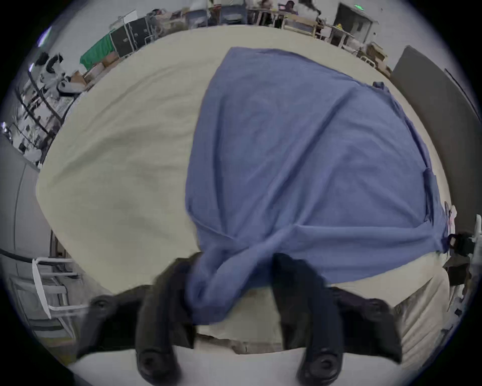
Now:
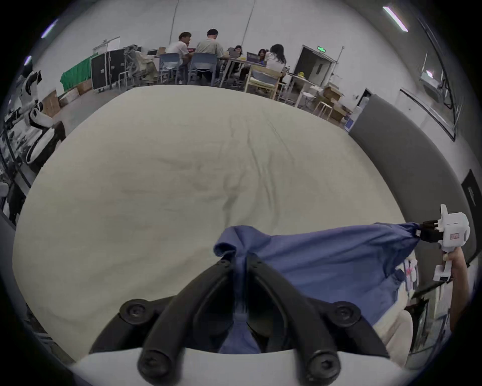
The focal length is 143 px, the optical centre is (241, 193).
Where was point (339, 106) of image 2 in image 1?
[384, 67]
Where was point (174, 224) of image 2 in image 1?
[204, 68]
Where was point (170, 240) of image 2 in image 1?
[199, 73]
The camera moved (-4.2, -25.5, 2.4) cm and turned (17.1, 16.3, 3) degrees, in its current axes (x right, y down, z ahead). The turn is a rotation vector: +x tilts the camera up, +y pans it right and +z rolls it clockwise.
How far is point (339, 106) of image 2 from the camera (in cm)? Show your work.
In image 1: (384, 67)
Lens distortion: too large to triangulate
Depth by eye: about 368.1 cm
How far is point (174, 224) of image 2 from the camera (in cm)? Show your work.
In image 1: (204, 68)
Lens distortion: too large to triangulate
Depth by eye: about 24.3 cm
